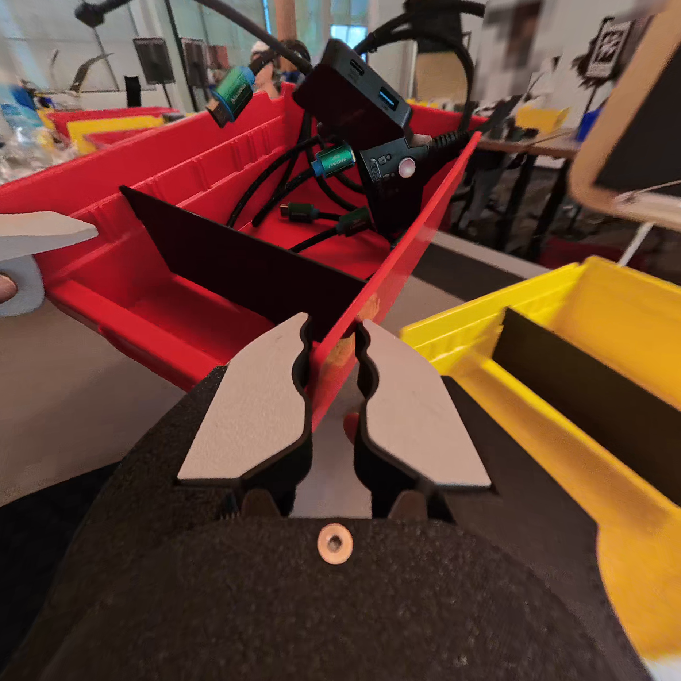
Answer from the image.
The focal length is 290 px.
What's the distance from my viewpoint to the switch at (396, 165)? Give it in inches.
roughly 9.0 inches
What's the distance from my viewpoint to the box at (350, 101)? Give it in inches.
roughly 7.0 inches
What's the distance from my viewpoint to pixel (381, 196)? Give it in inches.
roughly 9.6 inches
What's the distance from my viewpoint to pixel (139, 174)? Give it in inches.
roughly 8.3 inches
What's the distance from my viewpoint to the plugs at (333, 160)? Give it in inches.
roughly 9.2 inches
